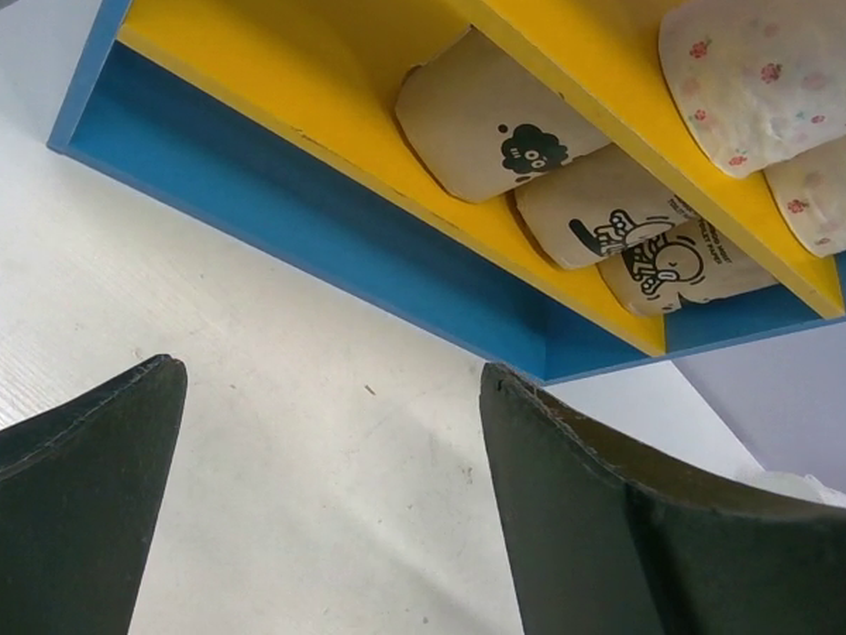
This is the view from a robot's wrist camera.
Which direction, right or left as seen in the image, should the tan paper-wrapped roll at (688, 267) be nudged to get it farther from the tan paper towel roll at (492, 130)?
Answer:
right
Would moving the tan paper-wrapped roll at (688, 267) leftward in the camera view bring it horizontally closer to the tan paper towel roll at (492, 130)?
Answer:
yes
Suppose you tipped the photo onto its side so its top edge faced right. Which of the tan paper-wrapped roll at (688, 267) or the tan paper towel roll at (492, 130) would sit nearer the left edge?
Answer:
the tan paper-wrapped roll
